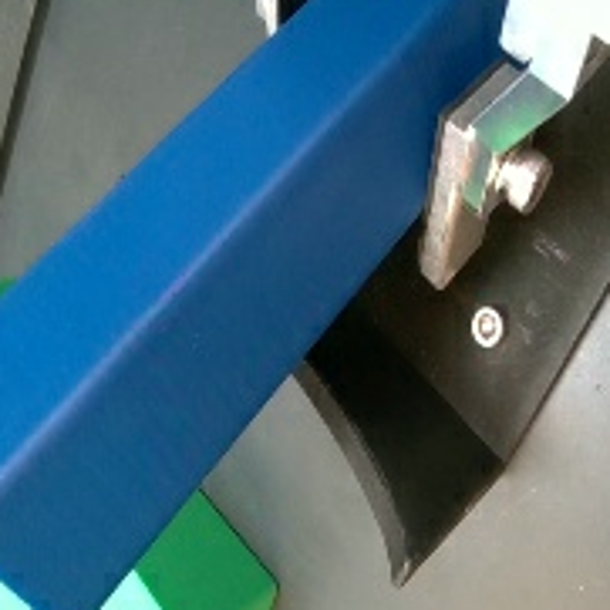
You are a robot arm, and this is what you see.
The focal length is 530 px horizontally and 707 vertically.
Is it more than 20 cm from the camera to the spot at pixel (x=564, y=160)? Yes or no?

no

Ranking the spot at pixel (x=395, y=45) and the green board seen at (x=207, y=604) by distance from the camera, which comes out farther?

the green board seen at (x=207, y=604)

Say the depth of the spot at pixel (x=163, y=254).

around 10.3 cm

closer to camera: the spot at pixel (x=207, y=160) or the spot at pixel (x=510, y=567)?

the spot at pixel (x=207, y=160)

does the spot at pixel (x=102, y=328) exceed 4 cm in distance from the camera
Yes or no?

yes

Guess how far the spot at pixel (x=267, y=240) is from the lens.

around 10.8 cm

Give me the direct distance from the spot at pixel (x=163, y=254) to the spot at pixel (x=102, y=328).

around 1.5 cm

